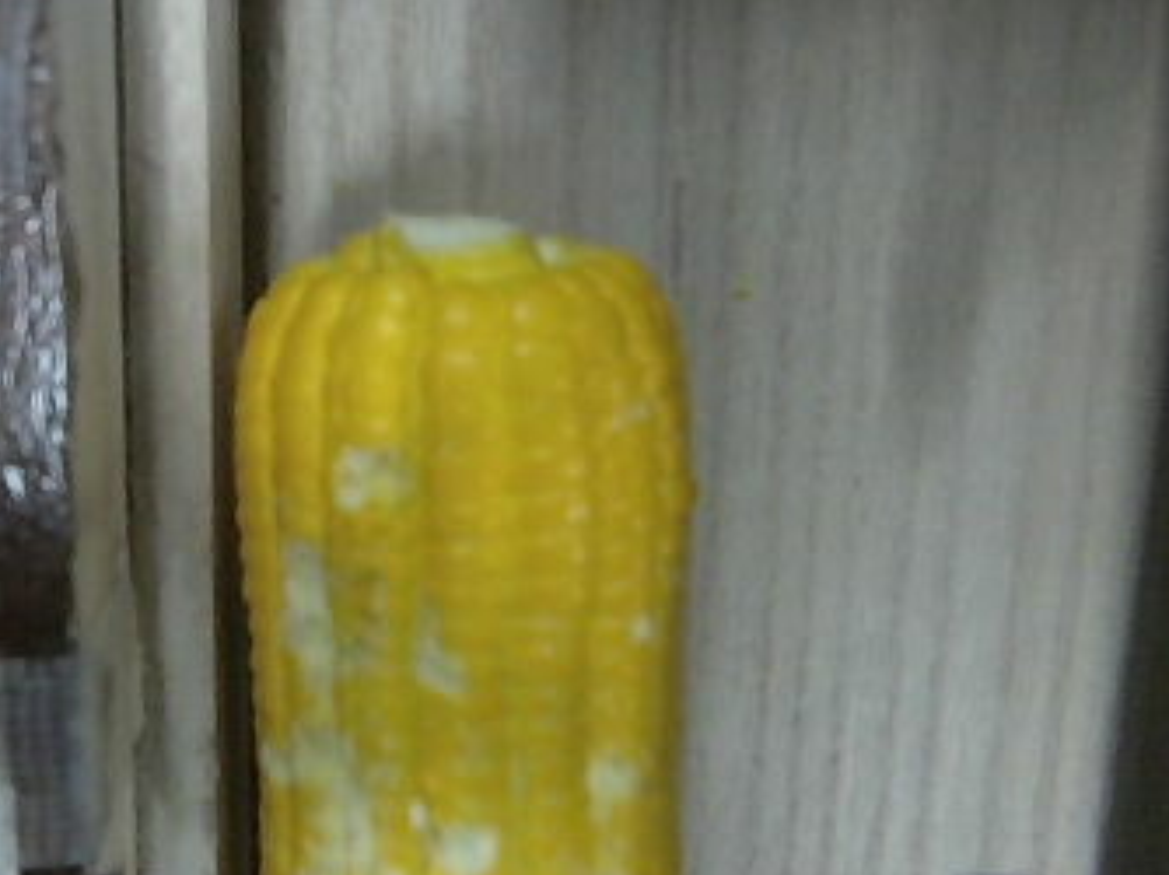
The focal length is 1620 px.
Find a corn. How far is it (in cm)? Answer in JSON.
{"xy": [463, 390], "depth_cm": 16.8}
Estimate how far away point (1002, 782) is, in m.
0.230
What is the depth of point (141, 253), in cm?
17.2
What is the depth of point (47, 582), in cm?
14.6
